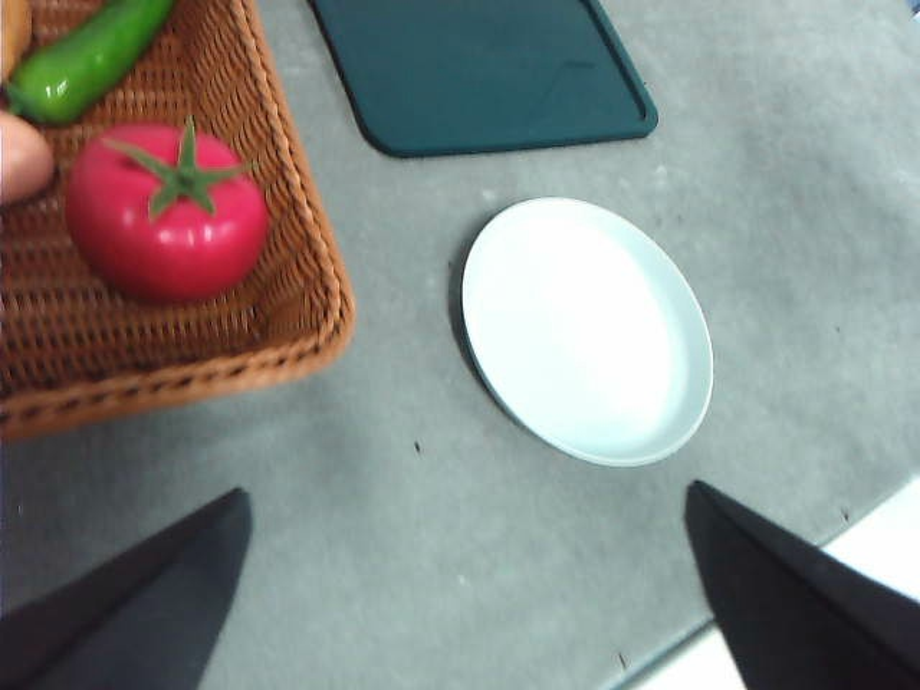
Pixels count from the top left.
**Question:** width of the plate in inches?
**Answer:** around 7.4in

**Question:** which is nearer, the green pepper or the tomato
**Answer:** the tomato

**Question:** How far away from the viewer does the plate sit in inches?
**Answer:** around 17.2in

